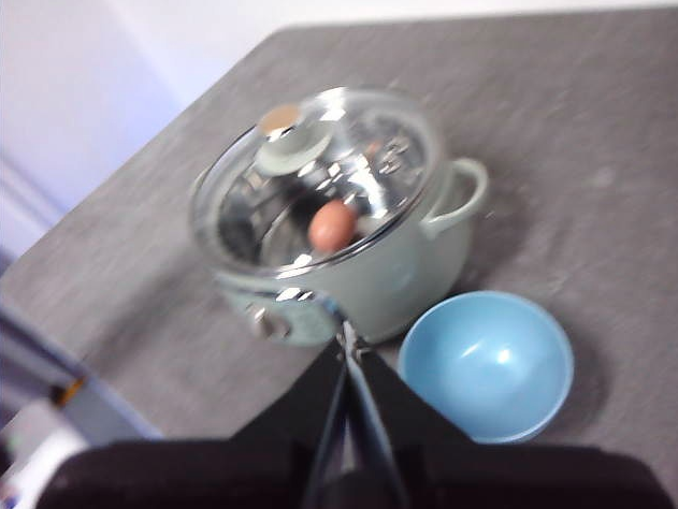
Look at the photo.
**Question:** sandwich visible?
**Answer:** no

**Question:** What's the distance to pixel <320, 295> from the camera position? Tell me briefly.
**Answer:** The depth is 37 cm.

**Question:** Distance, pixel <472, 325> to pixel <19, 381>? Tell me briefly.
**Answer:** It's about 164 cm.

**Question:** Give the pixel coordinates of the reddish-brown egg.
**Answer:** <331, 227>

